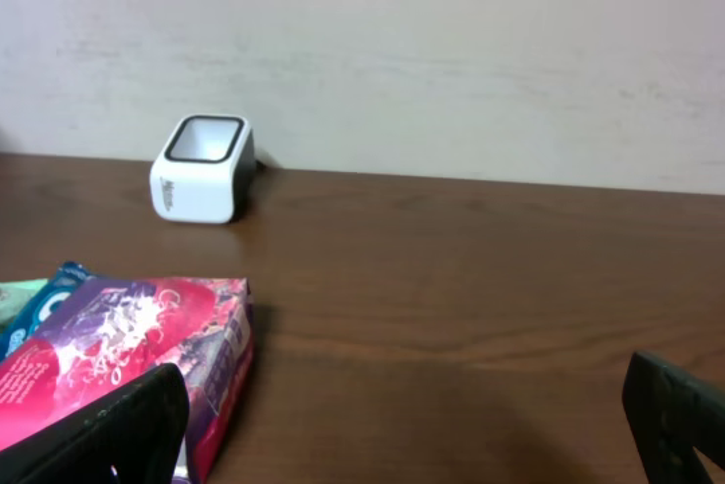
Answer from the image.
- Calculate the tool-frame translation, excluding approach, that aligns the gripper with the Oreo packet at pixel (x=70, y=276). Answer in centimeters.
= 25.4 to the left, 9.3 down
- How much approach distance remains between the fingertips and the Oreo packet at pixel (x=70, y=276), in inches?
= 8.6
